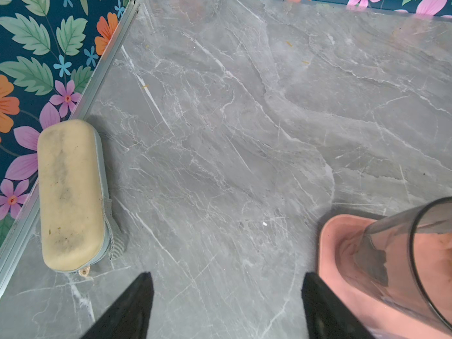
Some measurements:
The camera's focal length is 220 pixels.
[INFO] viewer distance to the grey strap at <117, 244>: 26 cm
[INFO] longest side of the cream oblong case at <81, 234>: 17 cm
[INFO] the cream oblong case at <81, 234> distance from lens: 24 cm
